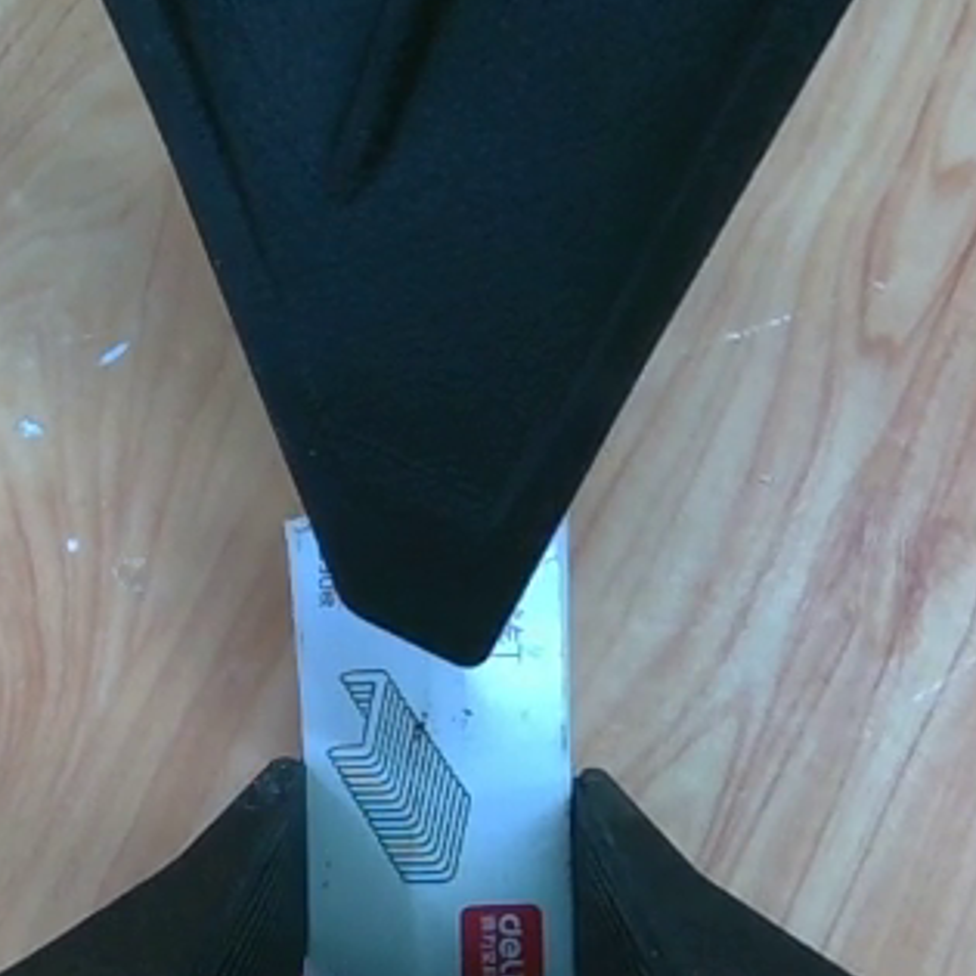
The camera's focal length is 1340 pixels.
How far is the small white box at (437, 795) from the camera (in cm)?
13.7
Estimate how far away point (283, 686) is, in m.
0.16
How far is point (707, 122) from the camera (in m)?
0.08
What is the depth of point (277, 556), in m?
0.16
